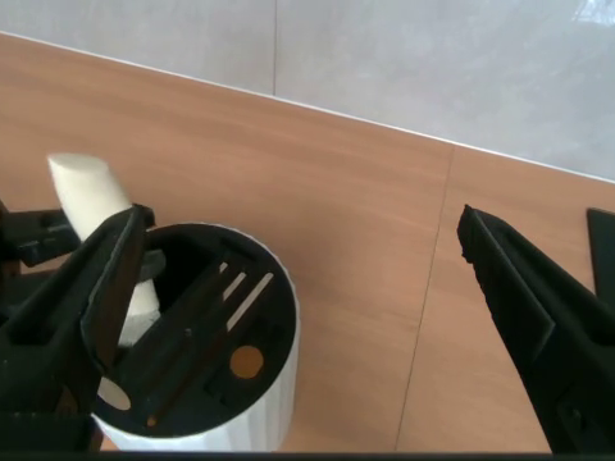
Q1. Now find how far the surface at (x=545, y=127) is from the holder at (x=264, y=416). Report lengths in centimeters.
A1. 58.2

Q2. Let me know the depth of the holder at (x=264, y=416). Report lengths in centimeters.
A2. 26.4

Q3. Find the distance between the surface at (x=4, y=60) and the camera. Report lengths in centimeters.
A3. 81.0

